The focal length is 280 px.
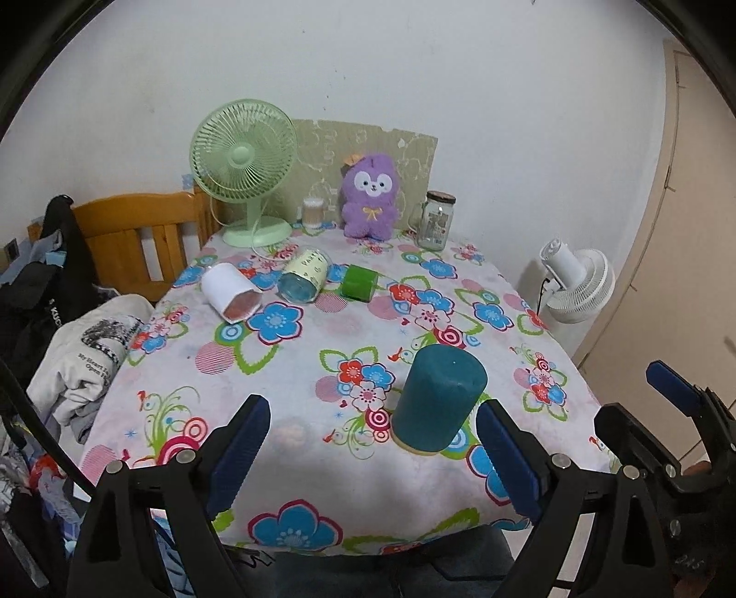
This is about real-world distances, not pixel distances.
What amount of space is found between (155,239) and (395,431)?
83.0 cm

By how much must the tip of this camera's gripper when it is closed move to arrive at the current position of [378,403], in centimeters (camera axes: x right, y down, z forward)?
(1.0, 5.7, 17.6)

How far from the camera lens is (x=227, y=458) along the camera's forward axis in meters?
0.072

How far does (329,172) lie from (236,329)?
1.636ft

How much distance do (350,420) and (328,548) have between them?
13.8 centimetres

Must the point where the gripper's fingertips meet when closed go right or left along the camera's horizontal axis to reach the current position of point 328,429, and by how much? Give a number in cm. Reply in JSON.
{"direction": "left", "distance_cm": 4.2}

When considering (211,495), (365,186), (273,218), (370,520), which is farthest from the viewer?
(273,218)

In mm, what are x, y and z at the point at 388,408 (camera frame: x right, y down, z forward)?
(19, 97, 303)

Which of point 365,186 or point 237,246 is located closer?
point 237,246

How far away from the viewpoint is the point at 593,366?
43.48 inches

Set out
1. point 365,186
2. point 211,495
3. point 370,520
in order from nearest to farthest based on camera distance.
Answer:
1. point 211,495
2. point 370,520
3. point 365,186

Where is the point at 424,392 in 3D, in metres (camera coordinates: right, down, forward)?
(0.043, 0.056, 0.215)

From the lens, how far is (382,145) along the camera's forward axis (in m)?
0.627

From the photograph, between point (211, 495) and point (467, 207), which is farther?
point (467, 207)

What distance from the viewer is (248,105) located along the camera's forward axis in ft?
1.210

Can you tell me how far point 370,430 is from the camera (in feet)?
0.913

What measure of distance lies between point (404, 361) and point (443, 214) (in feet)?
1.377

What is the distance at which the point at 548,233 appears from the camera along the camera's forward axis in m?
0.837

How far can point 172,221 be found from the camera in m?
0.608

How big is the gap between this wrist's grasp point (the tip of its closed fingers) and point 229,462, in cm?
7.3

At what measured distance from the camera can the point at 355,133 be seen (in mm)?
599

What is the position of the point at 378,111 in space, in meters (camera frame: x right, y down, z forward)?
(0.021, -0.527, 0.568)

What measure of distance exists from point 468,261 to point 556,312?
40.5cm

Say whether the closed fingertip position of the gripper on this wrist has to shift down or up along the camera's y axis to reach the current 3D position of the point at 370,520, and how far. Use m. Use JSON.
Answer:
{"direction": "down", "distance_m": 0.138}

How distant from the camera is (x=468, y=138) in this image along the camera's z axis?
62.8cm

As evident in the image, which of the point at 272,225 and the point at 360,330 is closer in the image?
the point at 360,330

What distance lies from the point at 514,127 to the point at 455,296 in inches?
23.36
